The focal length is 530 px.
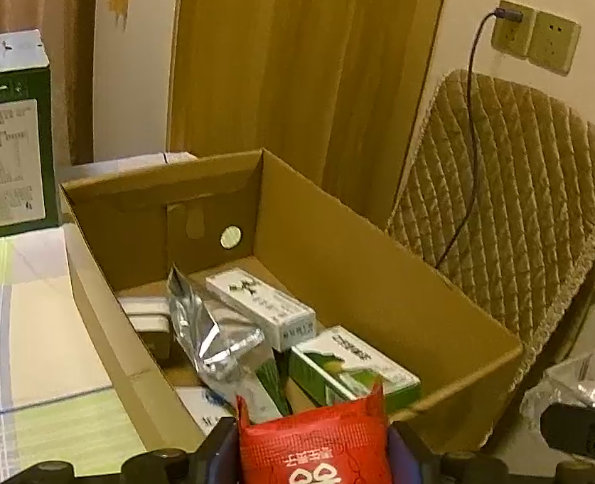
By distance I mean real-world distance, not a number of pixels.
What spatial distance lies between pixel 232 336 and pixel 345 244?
0.124 meters

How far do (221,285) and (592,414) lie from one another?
366 mm

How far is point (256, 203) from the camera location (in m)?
0.534

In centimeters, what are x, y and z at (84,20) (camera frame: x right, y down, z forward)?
(-56.7, -60.5, 126.2)

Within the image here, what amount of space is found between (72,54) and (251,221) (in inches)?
41.48

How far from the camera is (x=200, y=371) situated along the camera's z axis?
335 millimetres

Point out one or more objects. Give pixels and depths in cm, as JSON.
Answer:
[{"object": "green carton", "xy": [2, 137], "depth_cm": 49.0}, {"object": "red packet", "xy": [315, 467], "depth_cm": 12.5}, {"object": "open cardboard box", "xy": [471, 325], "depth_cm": 33.5}]

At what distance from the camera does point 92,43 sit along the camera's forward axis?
1.304 metres

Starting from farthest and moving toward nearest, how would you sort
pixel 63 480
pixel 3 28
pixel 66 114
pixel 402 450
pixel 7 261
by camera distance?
pixel 66 114 > pixel 3 28 > pixel 7 261 > pixel 402 450 > pixel 63 480

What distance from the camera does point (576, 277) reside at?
0.642m

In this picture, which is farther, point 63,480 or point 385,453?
point 385,453

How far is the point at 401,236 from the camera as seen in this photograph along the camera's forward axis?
944 millimetres

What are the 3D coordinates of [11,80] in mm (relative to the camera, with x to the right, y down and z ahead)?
(-287, -170, 466)

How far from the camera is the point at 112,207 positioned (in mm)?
444

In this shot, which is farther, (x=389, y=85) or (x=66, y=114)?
(x=66, y=114)

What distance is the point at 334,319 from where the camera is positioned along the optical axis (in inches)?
18.45

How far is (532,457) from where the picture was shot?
0.832 metres

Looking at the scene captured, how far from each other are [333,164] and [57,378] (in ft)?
2.179
